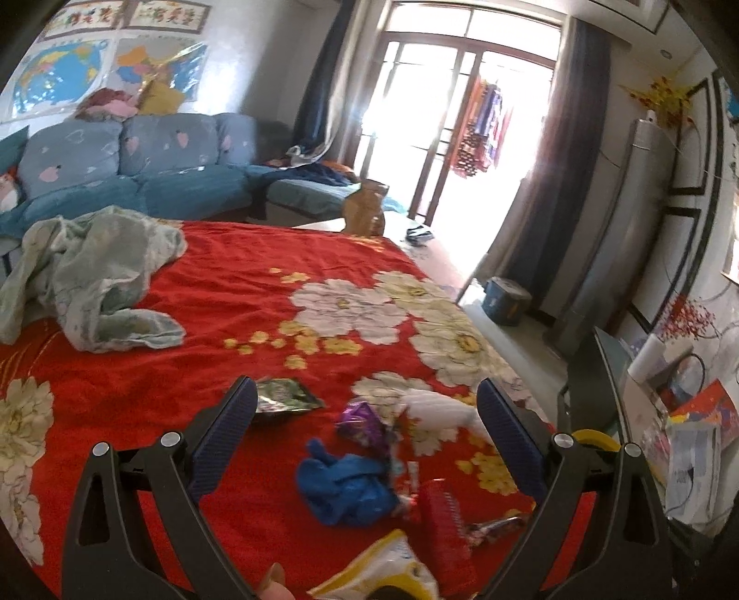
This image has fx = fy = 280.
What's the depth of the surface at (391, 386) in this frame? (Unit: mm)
About 296 millimeters
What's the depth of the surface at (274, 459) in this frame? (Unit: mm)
About 188 millimeters
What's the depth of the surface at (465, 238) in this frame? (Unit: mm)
About 2603 millimeters
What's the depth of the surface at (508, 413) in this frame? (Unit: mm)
About 83 millimeters
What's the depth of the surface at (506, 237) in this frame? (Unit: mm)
About 1881 millimeters
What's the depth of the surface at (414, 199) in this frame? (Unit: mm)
About 2460 millimeters
